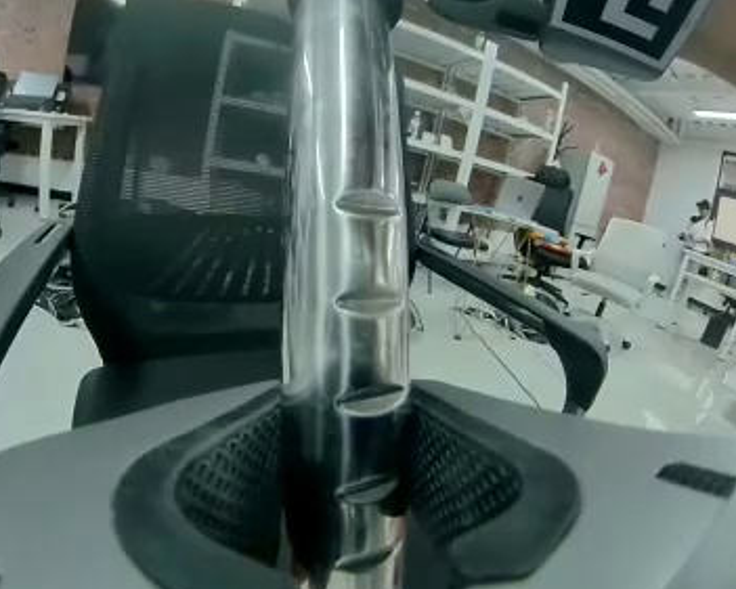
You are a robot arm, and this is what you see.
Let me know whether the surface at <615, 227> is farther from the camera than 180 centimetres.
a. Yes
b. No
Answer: a
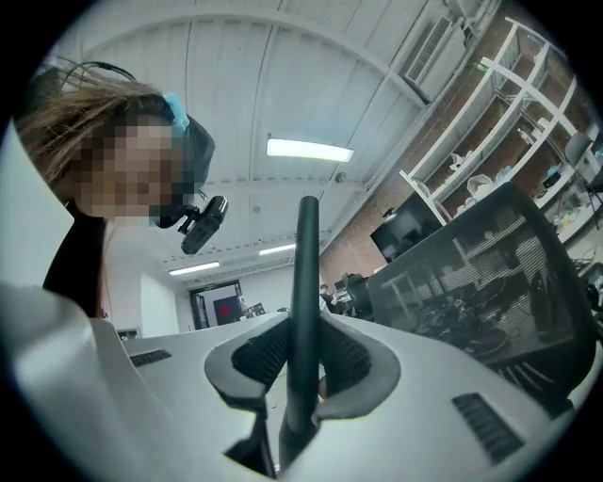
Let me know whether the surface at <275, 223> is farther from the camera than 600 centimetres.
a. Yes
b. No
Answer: b
